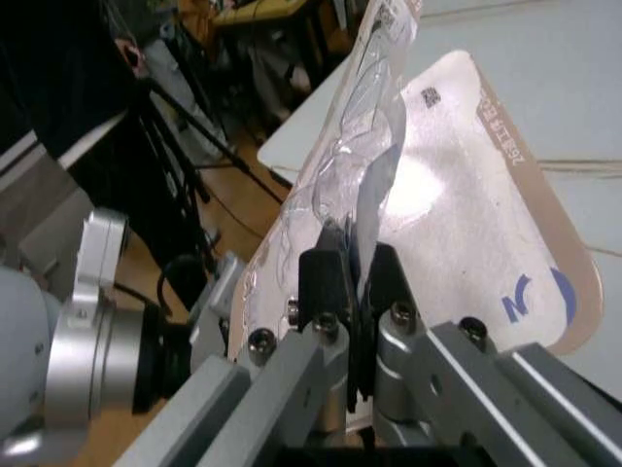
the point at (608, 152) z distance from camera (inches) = 13.0
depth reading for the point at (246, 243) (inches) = 75.9
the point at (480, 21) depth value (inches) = 23.4
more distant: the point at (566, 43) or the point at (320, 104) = point at (320, 104)
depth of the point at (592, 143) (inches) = 13.5
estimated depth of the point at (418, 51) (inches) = 24.3
